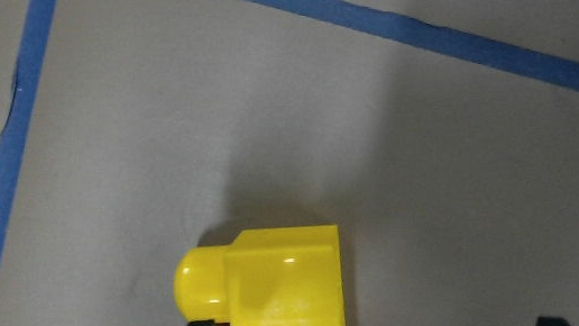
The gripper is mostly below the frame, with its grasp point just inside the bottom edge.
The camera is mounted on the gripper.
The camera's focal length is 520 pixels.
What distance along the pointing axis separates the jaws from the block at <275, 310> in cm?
roughly 0.6 cm
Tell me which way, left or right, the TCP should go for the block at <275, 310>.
left
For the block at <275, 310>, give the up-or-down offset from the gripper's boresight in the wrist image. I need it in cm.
up by 0.2 cm
